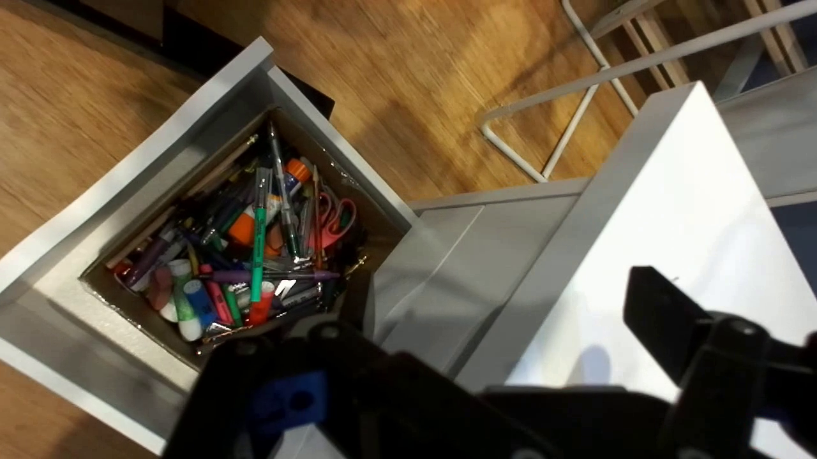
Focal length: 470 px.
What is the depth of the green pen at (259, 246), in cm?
46.3
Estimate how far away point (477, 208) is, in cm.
40.5
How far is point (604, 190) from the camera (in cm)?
27.6
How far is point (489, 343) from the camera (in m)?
0.246
